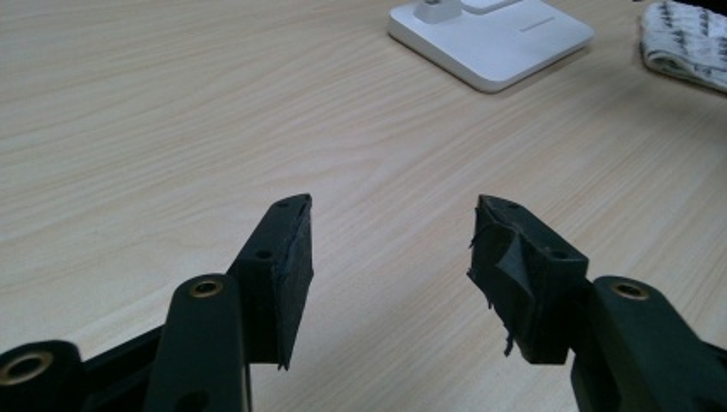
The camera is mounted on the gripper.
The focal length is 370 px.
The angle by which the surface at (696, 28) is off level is 5 degrees.
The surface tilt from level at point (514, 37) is 2 degrees.
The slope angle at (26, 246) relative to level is 0 degrees.
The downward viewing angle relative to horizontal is 50 degrees.
